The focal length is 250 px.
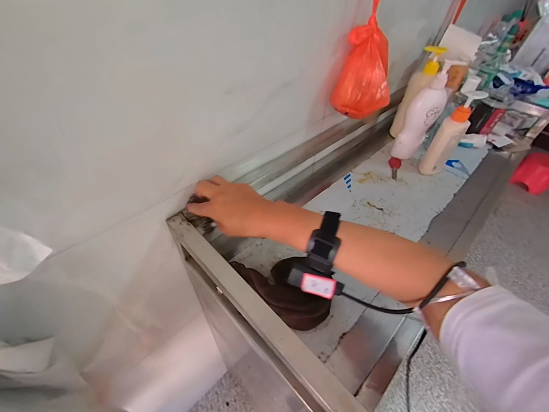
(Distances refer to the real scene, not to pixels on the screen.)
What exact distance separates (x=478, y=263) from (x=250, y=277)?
1.79 meters

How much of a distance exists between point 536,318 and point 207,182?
38.0 cm

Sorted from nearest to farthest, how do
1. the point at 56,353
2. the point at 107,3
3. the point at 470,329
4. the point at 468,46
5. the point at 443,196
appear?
the point at 470,329 < the point at 107,3 < the point at 56,353 < the point at 443,196 < the point at 468,46

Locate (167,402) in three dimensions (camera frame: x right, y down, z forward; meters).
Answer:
(-0.449, 0.823, 1.063)

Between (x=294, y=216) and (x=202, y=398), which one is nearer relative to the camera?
(x=294, y=216)

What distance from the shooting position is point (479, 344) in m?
0.21

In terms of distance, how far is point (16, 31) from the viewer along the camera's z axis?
0.20 m

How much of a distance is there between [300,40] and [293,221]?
27.1 centimetres

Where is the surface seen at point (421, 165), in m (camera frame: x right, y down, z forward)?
(0.357, -0.098, 0.615)

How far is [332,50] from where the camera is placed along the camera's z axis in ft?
1.46

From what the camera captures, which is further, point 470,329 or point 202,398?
point 202,398

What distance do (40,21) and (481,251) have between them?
2.09m

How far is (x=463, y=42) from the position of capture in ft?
2.08

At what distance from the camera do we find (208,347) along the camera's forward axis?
3.897 feet

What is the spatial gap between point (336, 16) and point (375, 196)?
1.123 feet

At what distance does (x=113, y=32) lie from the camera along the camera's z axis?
262 millimetres

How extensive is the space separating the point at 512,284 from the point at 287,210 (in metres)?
1.90

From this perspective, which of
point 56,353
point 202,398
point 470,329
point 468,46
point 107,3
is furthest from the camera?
point 202,398

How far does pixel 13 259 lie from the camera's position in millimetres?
200

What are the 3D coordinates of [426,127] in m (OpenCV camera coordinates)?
(0.344, -0.177, 0.576)

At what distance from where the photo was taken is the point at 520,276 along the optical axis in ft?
4.92

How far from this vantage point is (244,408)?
108.2cm

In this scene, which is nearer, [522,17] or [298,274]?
[298,274]
